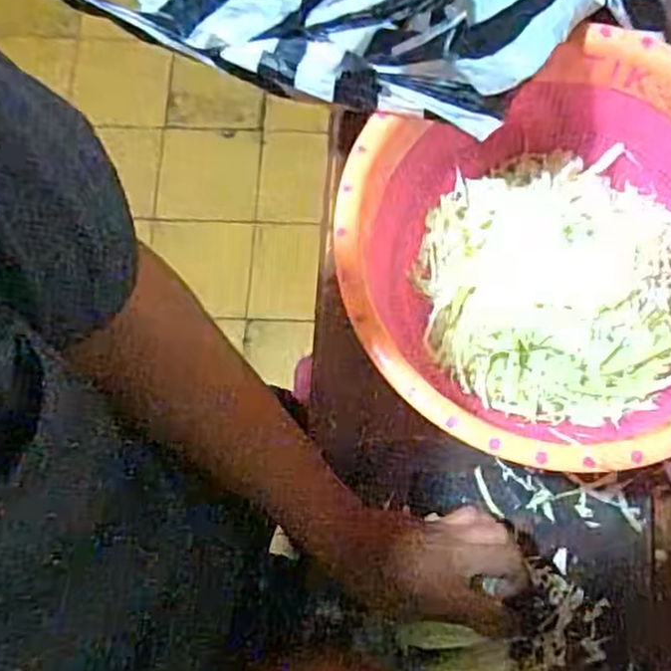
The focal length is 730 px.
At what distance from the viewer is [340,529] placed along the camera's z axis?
488mm

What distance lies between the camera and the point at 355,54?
19.18 inches

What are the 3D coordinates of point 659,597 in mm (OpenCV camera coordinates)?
(264, 215, 549)

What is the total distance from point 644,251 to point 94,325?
0.403m

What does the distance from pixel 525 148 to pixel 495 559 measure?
34.2cm

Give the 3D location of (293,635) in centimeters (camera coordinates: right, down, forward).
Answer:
(-2.5, 19.6, 47.8)

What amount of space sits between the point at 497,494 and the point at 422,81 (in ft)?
1.047

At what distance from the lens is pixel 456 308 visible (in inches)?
23.76

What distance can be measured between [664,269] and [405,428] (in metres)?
0.251

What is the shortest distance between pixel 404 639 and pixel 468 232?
321mm

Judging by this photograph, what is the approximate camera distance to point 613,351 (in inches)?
20.54

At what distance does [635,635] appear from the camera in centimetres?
53.9

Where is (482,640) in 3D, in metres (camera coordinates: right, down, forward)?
(0.107, 0.221, 0.506)

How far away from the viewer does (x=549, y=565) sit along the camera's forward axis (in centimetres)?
55.4

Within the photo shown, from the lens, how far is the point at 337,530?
48.6 centimetres

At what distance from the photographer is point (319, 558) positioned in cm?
47.7

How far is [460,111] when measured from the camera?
0.500 m

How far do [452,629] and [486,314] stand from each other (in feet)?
0.786
